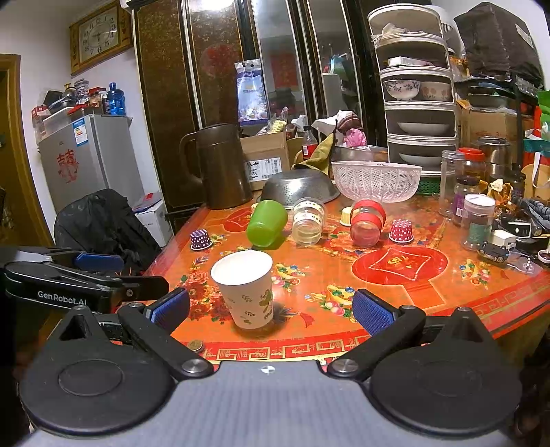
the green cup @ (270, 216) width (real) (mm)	65
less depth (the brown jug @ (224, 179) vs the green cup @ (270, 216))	green cup
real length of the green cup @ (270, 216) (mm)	99
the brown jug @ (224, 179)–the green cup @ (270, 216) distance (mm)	325
